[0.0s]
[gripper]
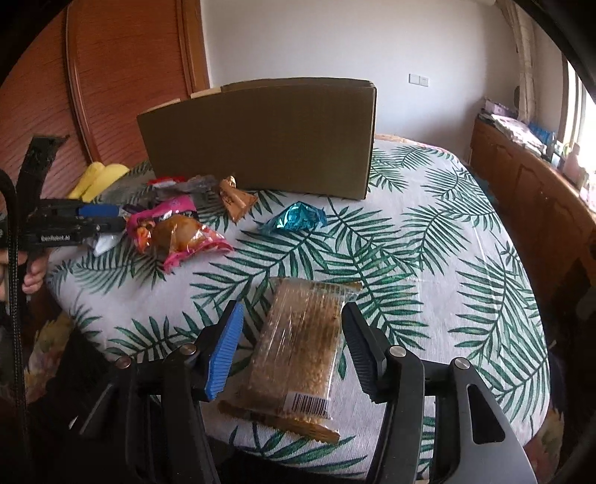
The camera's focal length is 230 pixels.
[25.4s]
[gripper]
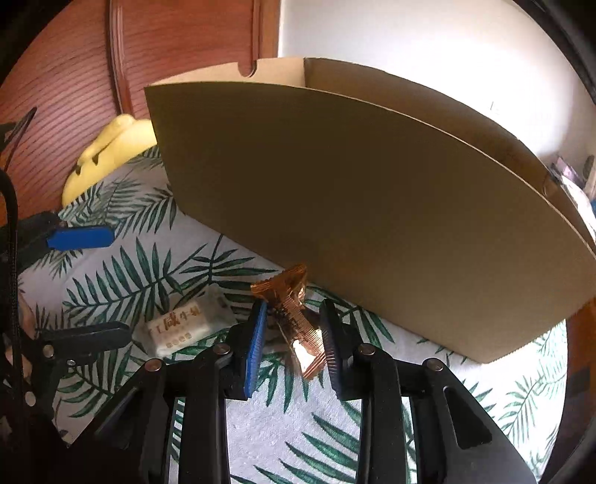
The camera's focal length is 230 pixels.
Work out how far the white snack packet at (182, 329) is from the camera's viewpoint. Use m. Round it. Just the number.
0.12
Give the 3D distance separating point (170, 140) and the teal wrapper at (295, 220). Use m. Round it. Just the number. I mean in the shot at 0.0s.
0.20
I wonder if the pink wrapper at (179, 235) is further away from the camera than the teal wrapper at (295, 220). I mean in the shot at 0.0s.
No
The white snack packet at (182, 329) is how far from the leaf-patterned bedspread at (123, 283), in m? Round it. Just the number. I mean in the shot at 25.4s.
0.08
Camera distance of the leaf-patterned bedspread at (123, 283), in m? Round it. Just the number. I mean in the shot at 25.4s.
0.15
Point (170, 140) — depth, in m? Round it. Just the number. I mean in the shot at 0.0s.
0.24
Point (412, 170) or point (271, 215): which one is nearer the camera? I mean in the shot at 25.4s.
point (412, 170)
